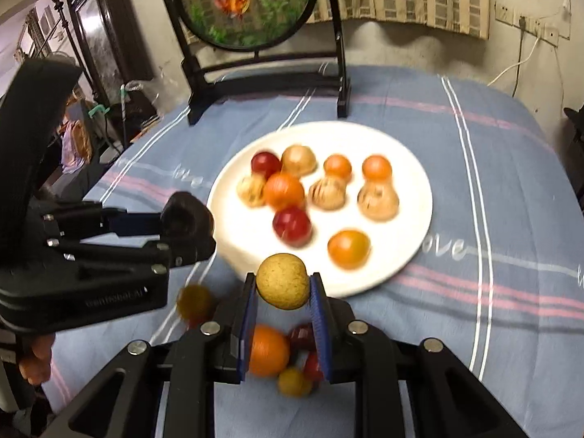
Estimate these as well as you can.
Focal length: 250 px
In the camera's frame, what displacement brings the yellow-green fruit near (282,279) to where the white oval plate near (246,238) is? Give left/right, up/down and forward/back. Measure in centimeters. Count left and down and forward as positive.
4.2, -0.3, 17.0

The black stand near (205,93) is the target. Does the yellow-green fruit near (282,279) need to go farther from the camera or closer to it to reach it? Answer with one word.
farther

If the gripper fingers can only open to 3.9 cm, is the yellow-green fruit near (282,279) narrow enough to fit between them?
Yep.

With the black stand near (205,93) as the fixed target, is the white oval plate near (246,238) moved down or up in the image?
up

